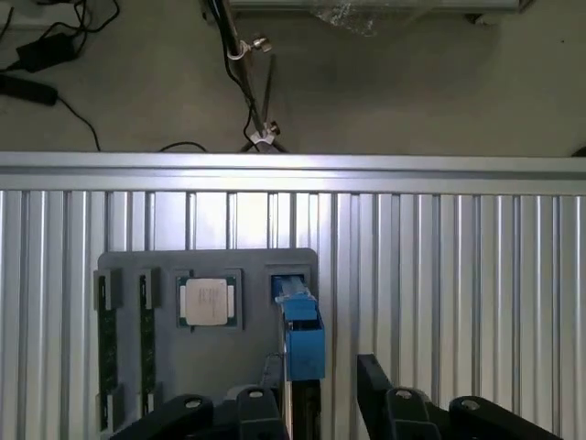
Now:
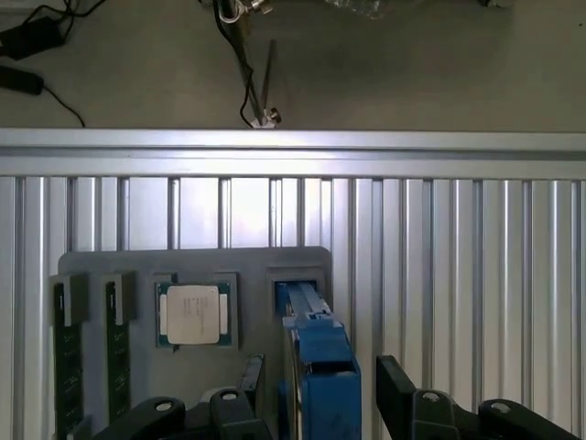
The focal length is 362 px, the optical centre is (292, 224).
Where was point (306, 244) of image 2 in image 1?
[297, 246]
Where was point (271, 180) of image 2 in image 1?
[269, 194]
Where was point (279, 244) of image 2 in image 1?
[275, 246]
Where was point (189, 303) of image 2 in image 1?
[203, 293]
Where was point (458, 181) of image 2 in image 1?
[421, 195]
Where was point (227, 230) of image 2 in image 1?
[233, 234]
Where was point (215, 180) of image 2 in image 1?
[224, 194]
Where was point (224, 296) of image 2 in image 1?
[231, 287]
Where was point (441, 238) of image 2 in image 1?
[407, 242]
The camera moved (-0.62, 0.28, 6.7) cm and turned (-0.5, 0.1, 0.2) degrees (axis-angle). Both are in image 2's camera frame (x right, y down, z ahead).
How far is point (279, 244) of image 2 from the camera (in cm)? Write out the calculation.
In image 1: (275, 246)
Lens distortion: small
Corrected for the turn = (275, 246) rotated by (0.5, -0.1, -0.2) degrees = (274, 243)
Parallax in x = 274 - 279 = -5 px, too small to triangulate
Depth by eye ≈ 27.9 cm
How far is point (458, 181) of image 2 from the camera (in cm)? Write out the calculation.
In image 1: (421, 195)
Lens distortion: small
Corrected for the turn = (421, 195) rotated by (0.5, -0.1, -0.2) degrees = (420, 191)
Parallax in x = 420 - 458 = -38 px
Pixels from centre = 420 - 292 = 128 px
Depth = (focal length * move right - pixels from centre * move ahead) / parallax = (362 * (-0.62) - 128 * 6.7) / (-38) = (-224.44 - 857.6) / (-38) = -1082.04 / (-38) = 28.5 cm
